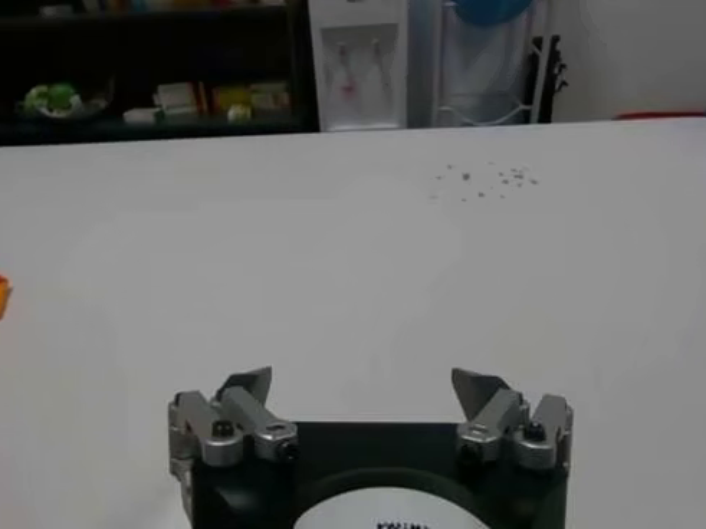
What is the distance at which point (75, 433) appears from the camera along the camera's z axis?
28.4 centimetres

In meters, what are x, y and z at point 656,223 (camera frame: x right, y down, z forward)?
(0.276, -0.037, 0.437)

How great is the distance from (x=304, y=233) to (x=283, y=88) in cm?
153.4

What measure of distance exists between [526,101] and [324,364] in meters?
1.731

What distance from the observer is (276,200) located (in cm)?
51.1

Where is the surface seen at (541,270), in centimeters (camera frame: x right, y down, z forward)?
(15.4, 0.5, 39.2)

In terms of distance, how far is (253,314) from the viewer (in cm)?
36.6

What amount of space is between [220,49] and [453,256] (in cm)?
178.3

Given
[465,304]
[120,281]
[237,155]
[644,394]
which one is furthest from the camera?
[237,155]

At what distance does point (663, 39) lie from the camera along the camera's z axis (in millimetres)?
1751

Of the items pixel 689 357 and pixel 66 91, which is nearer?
pixel 689 357

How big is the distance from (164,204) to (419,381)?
358 mm

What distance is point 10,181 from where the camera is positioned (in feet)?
1.939

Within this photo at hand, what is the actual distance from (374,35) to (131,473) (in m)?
1.472

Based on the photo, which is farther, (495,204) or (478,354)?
(495,204)

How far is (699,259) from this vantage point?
15.42 inches

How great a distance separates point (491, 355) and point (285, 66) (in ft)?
5.945

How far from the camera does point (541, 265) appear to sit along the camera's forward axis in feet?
1.303

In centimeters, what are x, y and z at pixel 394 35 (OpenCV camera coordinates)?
(12.7, -70.5, 146.8)

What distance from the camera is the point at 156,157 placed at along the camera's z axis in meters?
0.625

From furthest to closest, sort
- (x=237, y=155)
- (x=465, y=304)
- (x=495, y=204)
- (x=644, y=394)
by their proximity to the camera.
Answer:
(x=237, y=155)
(x=495, y=204)
(x=465, y=304)
(x=644, y=394)

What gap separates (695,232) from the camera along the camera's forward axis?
42.1 cm

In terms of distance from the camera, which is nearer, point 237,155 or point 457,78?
point 237,155
